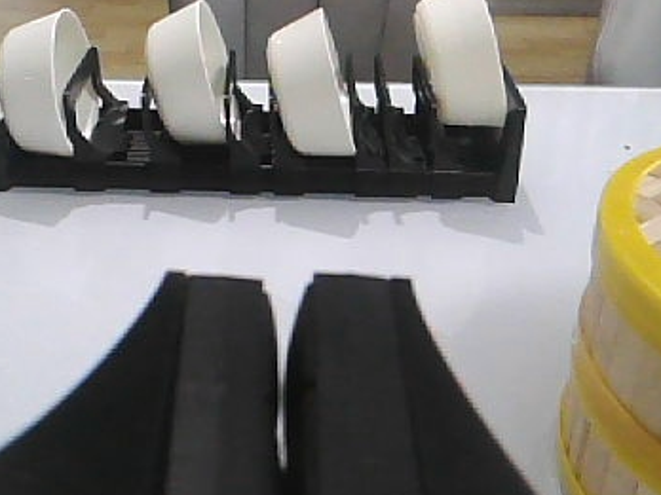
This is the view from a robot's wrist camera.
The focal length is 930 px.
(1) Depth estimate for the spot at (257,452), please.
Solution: It's 3.7 in away.
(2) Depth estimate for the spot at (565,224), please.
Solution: It's 27.6 in away.
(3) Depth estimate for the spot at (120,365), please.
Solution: It's 4.1 in away.
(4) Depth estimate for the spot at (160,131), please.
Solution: It's 29.3 in away.
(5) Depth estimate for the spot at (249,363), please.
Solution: It's 4.2 in away.
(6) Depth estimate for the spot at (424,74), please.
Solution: It's 29.5 in away.
